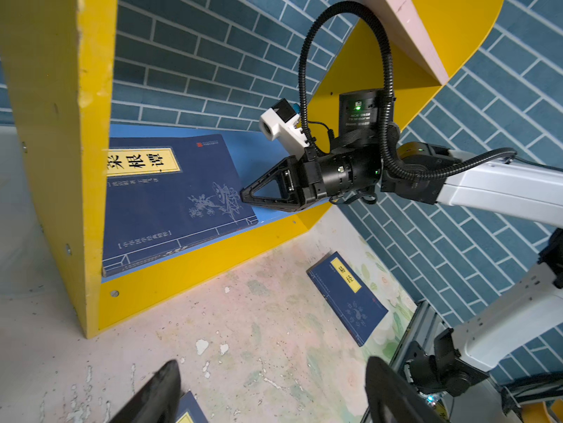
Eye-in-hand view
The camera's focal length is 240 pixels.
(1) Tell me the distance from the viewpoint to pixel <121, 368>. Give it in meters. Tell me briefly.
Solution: 0.275 m or so.
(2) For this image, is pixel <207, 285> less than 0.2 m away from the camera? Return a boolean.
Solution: false
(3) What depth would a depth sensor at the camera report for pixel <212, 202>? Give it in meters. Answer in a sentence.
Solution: The camera is 0.294 m from pixel <212, 202>.
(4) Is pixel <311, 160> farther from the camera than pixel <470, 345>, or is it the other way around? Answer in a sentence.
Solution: Pixel <470, 345>, it's more distant.
